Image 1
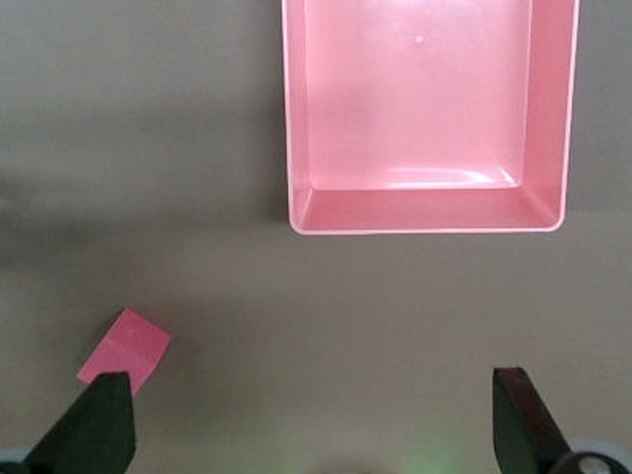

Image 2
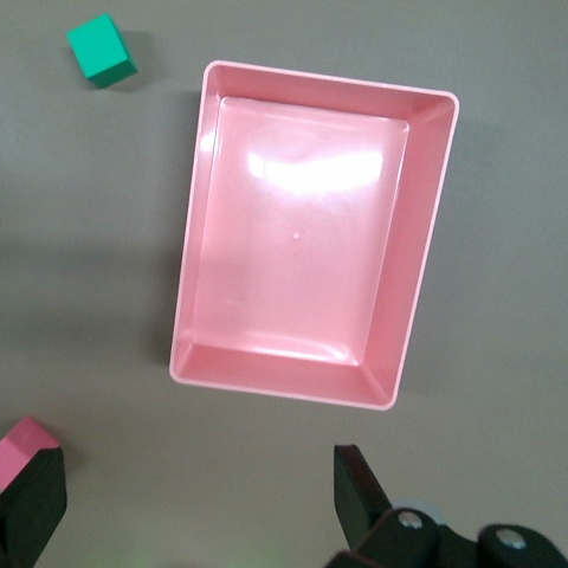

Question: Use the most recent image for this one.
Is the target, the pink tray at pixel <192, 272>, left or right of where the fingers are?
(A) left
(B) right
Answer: A

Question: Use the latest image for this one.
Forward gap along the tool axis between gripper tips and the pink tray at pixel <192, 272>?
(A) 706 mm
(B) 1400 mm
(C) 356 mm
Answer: C

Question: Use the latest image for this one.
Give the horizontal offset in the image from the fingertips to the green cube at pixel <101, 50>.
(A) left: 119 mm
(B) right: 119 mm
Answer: A

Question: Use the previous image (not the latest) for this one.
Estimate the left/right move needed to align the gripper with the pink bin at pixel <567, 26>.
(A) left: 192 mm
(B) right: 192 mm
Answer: B

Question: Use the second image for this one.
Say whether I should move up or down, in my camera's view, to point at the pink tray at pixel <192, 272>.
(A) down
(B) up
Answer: B

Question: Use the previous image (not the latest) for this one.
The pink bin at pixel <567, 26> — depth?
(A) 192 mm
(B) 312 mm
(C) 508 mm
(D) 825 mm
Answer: C

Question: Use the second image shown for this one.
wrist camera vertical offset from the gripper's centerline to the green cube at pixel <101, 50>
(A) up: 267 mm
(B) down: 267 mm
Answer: A

